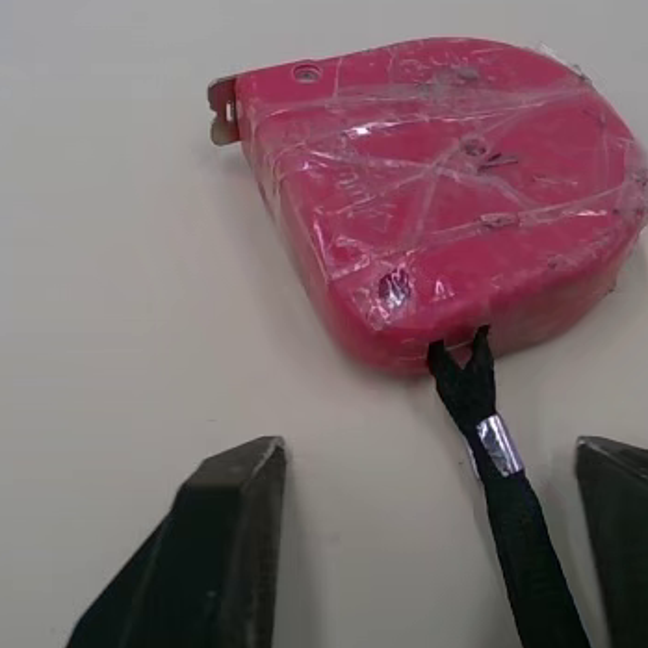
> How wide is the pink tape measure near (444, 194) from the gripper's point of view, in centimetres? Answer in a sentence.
The breadth of the pink tape measure near (444, 194) is about 5.7 centimetres.
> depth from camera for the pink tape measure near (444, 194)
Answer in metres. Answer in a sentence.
From where the picture was taken, the pink tape measure near (444, 194) is about 0.104 metres away.
